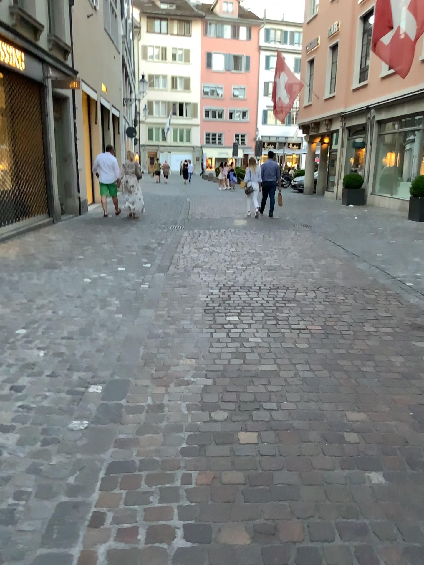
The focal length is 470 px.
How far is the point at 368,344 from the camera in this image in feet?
11.4

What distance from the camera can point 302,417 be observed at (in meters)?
2.44

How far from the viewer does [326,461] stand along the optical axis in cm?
207

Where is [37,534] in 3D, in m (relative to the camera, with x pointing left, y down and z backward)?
(0.62, 0.93, -1.69)

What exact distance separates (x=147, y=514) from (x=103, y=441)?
574 millimetres

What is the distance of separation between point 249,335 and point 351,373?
917 mm

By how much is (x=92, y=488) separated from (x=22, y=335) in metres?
1.90

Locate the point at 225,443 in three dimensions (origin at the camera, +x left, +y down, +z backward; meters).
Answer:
(-0.07, 0.79, -2.21)

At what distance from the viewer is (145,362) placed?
320cm

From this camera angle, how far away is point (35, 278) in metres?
4.93

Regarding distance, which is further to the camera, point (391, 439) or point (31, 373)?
point (31, 373)

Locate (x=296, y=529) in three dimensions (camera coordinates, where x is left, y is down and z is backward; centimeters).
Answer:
(-30, 90, -167)

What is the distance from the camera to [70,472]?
204cm

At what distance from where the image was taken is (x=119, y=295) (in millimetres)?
4598

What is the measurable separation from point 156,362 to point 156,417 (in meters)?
0.75

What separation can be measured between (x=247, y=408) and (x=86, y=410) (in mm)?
876

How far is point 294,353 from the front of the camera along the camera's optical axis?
3.31m

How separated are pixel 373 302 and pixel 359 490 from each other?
115 inches

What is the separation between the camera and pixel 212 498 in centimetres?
185

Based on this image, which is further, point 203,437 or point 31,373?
point 31,373
